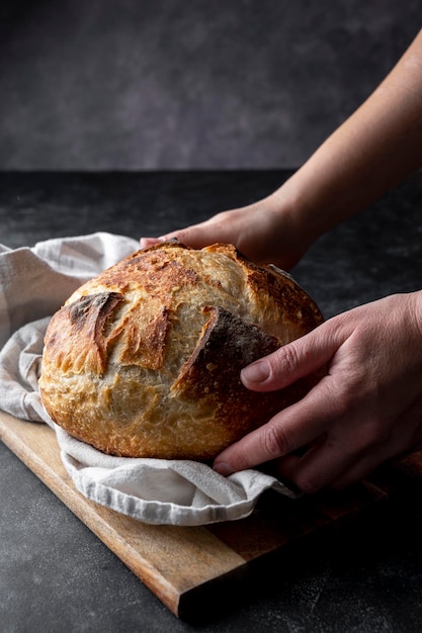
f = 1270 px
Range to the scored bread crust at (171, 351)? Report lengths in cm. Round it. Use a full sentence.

From where the picture was taken, the scored bread crust at (171, 351) is about 88 centimeters away.

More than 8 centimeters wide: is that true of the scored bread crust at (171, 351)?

yes

